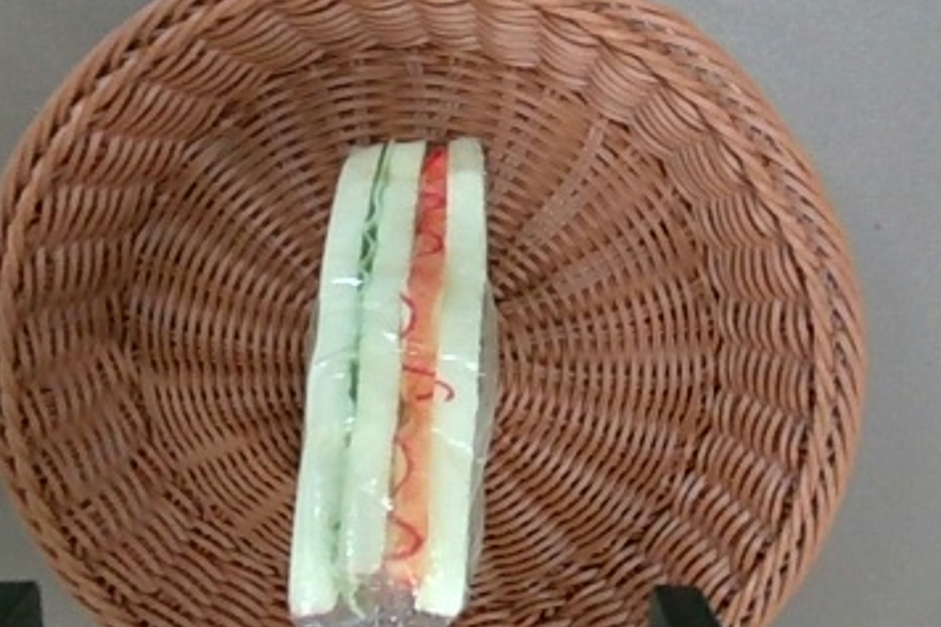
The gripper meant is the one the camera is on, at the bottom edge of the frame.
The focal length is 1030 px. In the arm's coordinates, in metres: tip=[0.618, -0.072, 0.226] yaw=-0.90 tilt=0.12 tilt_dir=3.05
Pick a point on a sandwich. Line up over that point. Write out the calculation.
Sandwich: at (397, 403)
Where the gripper would land: (426, 328)
Offset right in the image ≈ -0.007 m
Offset up in the image ≈ -0.019 m
Image right, in the arm's axes = (cos(yaw), sin(yaw)) = (cos(-0.90), sin(-0.90)) = (0.622, -0.783)
Image up, in the arm's axes = (-sin(yaw), cos(yaw)) = (0.783, 0.622)
Move = offset right × image right + offset up × image up = -0.007 × (0.622, -0.783) + (-0.019) × (0.783, 0.622) = (-0.019, -0.006) m
New position = tip + move = (0.618, -0.072) + (-0.019, -0.006) = (0.599, -0.078) m
Distance to move = √((-0.019)² + (-0.006)²) = 0.01992 m
Lined up already (within 0.02 m)? 0.01992 < 0.02, so yes
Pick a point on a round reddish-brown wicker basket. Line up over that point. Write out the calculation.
Round reddish-brown wicker basket: at (104, 287)
Where the gripper would land: (426, 328)
Offset right in the image ≈ -0.123 m
Offset up in the image ≈ -0.007 m (measured in the arm's xy plane; from this camera angle, the point appears above the landing spot)
Image right, in the arm's axes = (cos(yaw), sin(yaw)) = (cos(-0.90), sin(-0.90)) = (0.622, -0.783)
Image up, in the arm's axes = (-sin(yaw), cos(yaw)) = (0.783, 0.622)
Move = offset right × image right + offset up × image up = -0.123 × (0.622, -0.783) + (-0.007) × (0.783, 0.622) = (-0.082, 0.092) m
New position = tip + move = (0.618, -0.072) + (-0.082, 0.092) = (0.536, 0.020) m
Distance to move = √((-0.082)² + 0.092²) = 0.123 m
Lined up already (within 0.02 m)? 0.123 ≥ 0.02, so no
